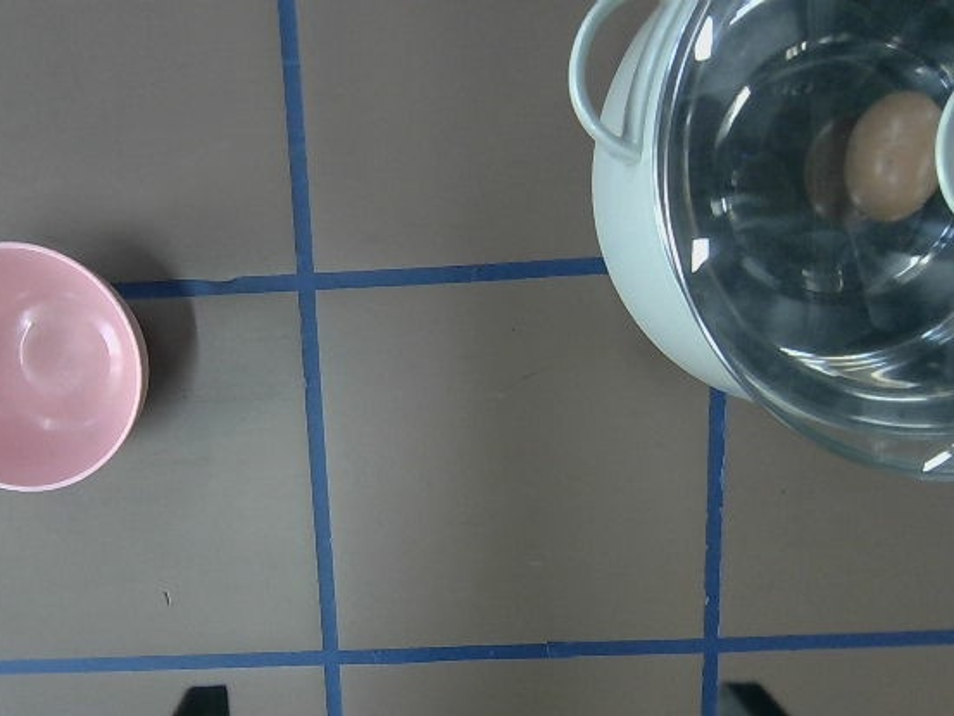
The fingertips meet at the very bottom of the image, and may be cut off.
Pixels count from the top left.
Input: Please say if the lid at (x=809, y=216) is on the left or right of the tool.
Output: Right
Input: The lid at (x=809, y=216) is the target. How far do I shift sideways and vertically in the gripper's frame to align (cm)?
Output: 19.4 cm to the right, then 13.3 cm up
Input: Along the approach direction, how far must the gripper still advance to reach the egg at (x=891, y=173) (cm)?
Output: ~22.7 cm
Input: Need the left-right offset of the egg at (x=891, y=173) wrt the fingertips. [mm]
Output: 214 mm to the right
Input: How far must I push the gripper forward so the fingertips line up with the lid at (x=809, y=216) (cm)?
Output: ~26.3 cm
